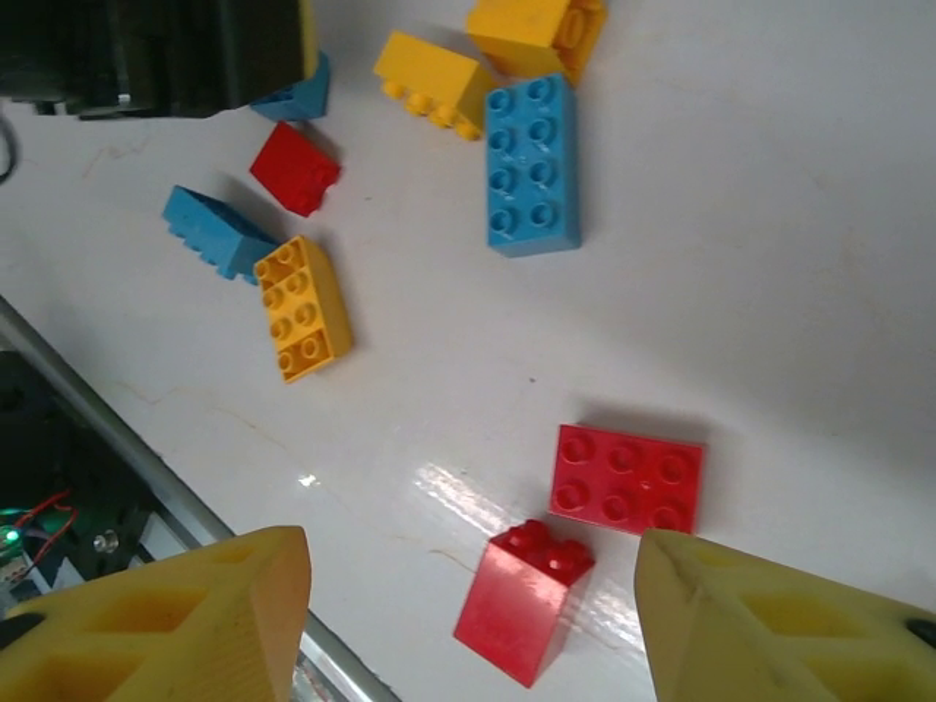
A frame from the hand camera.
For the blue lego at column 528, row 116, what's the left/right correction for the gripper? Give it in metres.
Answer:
0.021 m right
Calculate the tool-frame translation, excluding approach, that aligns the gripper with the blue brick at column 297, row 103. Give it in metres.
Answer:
0.085 m left and 0.055 m up
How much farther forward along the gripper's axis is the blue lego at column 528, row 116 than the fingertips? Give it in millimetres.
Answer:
166 mm
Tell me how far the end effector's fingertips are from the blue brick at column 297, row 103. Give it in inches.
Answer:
10.0 in
